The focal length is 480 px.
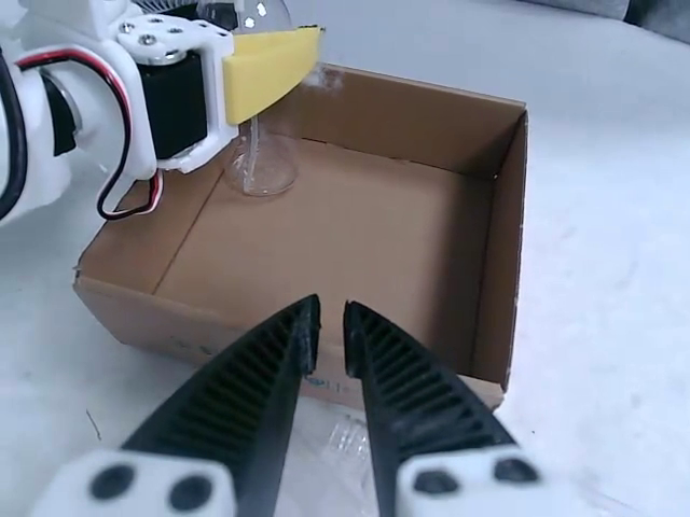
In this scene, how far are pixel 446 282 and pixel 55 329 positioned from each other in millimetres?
191

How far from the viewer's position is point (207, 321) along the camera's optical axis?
17.3 cm

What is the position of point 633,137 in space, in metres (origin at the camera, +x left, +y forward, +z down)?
(-0.187, 0.329, -0.082)

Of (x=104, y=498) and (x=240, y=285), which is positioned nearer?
(x=104, y=498)

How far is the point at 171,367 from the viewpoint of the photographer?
0.223 meters

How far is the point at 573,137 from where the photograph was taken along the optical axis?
326mm

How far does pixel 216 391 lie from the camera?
3.81 inches

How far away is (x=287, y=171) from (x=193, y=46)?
133mm

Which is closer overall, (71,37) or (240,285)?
(71,37)

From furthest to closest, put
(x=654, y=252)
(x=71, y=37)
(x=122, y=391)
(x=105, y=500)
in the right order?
1. (x=654, y=252)
2. (x=122, y=391)
3. (x=71, y=37)
4. (x=105, y=500)

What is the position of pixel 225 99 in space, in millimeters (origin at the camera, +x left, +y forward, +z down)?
(47, 177, -58)

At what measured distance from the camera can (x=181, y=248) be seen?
0.255m

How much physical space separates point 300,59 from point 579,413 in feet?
0.645

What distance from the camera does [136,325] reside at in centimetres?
19.8

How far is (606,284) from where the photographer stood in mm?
259

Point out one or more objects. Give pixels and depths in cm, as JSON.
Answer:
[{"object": "box", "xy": [431, 226], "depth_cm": 27.1}]

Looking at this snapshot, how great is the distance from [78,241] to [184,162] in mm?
124

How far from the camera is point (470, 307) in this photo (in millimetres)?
240
